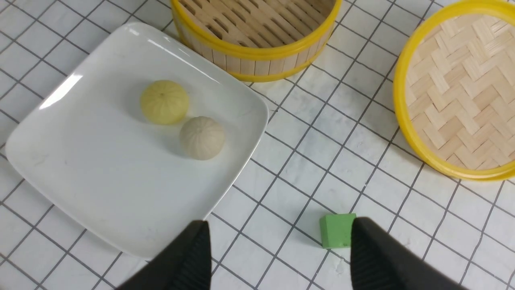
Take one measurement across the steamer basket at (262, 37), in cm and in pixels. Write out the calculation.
True span ≈ 18.9 cm
Edges: (182, 40), (326, 40)
Apparent span = 326 - 182 = 144 px
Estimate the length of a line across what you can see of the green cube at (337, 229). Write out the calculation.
True span ≈ 3.4 cm
Edges: (337, 214), (339, 247)
Apparent span = √((339 - 337)² + (247 - 214)²) = 33 px
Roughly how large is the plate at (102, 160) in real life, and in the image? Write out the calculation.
True span ≈ 24.3 cm
Edges: (74, 219), (201, 57)
Apparent span = √((201 - 74)² + (219 - 57)²) = 206 px
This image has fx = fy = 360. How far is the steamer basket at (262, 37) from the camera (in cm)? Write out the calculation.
Distance = focal length · true span / apparent span = 360 · 18.9 / 144 = 47.2 cm
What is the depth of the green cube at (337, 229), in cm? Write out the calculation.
Distance = focal length · true span / apparent span = 360 · 3.4 / 33 = 37.1 cm
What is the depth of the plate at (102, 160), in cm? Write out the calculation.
Distance = focal length · true span / apparent span = 360 · 24.3 / 206 = 42.5 cm
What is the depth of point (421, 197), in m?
0.446
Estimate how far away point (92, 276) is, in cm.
39.2
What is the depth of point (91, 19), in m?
0.505
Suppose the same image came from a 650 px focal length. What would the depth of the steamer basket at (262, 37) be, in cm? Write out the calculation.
Distance = focal length · true span / apparent span = 650 · 18.9 / 144 = 85.3 cm
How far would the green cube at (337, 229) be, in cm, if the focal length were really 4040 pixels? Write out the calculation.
Distance = focal length · true span / apparent span = 4040 · 3.4 / 33 = 416.2 cm
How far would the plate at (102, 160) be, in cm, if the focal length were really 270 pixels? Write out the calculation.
Distance = focal length · true span / apparent span = 270 · 24.3 / 206 = 31.8 cm
